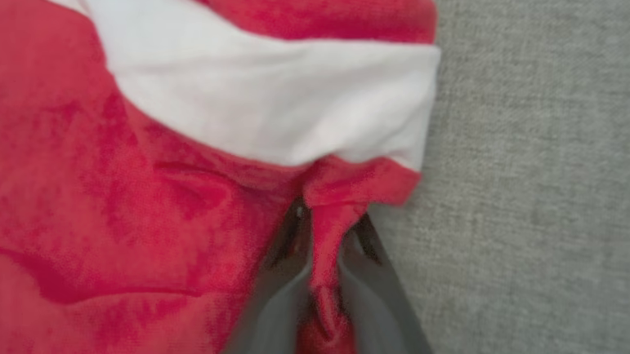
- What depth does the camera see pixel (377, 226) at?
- The camera is 0.094 meters from pixel (377, 226).
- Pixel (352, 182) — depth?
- I'd estimate 0.088 meters.
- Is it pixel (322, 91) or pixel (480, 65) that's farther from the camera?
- Pixel (480, 65) is further away.
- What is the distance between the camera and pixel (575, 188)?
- The camera is 0.088 meters from pixel (575, 188).
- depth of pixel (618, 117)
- Its depth is about 0.090 meters.
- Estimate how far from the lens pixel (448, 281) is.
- Looks like 0.089 meters.
